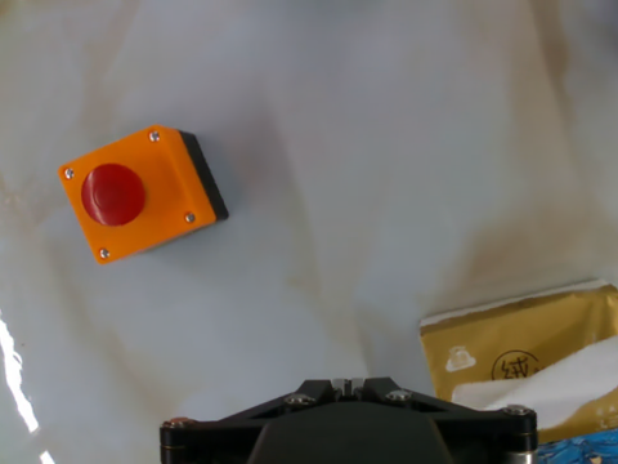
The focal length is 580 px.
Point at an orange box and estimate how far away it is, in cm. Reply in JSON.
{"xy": [139, 184], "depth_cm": 36.8}
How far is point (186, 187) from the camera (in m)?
0.387
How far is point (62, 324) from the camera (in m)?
0.471
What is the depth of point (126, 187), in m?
0.368
